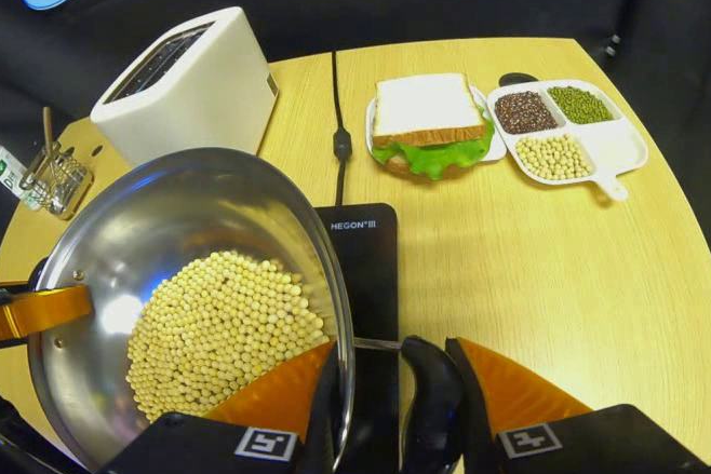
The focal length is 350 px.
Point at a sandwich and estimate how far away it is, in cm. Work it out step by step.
Pixel: (431, 126)
Opposite edges: (373, 126), (492, 126)
Apparent size = 492 - 373 = 119 px
True size ≈ 10.6 cm
Depth = focal length * true size / apparent size = 350 * 10.6 / 119 = 31.2 cm
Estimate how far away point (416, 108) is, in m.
0.321
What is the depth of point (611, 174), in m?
0.276
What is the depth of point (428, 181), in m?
0.321
